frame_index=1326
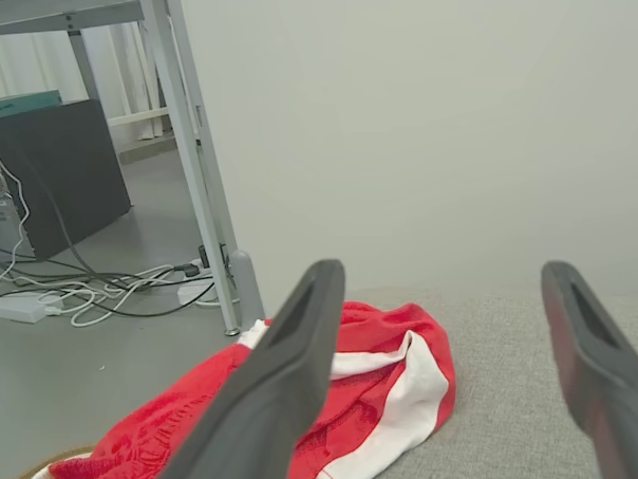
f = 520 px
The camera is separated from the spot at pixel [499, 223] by 70.9 cm.
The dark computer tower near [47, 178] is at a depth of 186.8 cm.
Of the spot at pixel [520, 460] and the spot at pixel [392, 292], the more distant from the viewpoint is the spot at pixel [392, 292].
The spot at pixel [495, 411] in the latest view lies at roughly 29.5 cm from the camera.
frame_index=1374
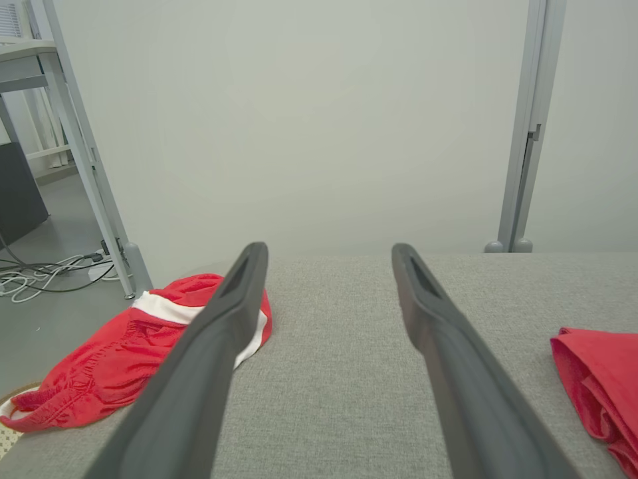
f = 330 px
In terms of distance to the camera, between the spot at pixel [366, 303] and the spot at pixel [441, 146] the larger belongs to the spot at pixel [441, 146].
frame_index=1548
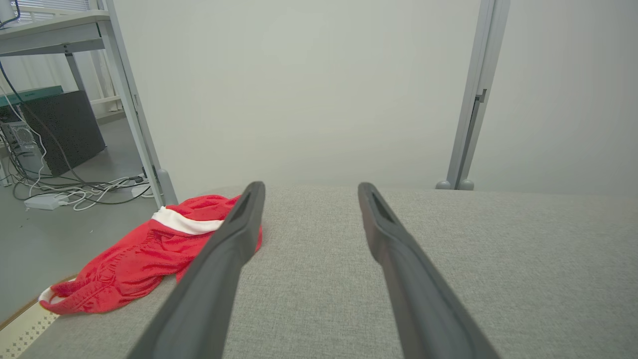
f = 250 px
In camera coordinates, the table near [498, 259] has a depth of 27.0 cm.
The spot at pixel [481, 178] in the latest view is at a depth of 70.1 cm.
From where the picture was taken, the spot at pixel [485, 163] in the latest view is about 68.1 cm away.
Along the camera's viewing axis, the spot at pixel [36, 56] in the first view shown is 299.1 cm out.
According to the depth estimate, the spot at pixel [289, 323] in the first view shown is 8.9 cm from the camera.
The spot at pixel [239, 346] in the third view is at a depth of 20.5 cm.
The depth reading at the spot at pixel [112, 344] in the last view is 21.2 cm.
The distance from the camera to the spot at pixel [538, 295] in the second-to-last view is 34.8 cm.
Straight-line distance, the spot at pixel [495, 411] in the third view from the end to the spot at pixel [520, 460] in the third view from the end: 4.1 cm.
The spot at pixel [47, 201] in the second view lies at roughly 221.4 cm from the camera.
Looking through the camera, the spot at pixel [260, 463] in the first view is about 7.0 cm away.
